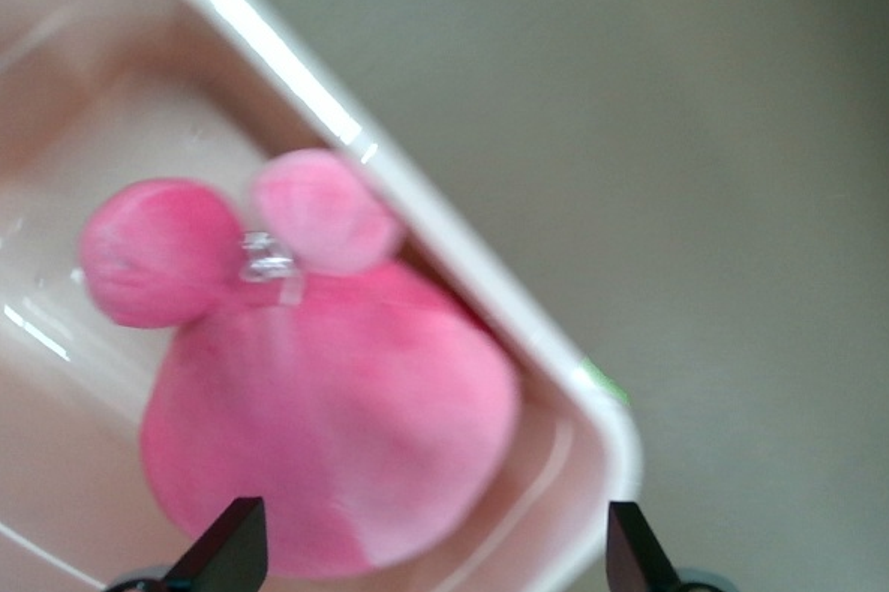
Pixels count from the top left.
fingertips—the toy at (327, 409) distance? Distance from the claw tips to the toy at (327, 409) is estimated at 104 mm.
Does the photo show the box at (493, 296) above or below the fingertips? In the photo, the box at (493, 296) is above the fingertips.
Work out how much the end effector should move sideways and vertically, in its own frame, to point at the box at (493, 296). Aligning the claw with the box at (493, 296) in the gripper's own frame takes 17 mm right and 52 mm up.
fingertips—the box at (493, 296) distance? Distance from the claw tips to the box at (493, 296) is estimated at 119 mm.
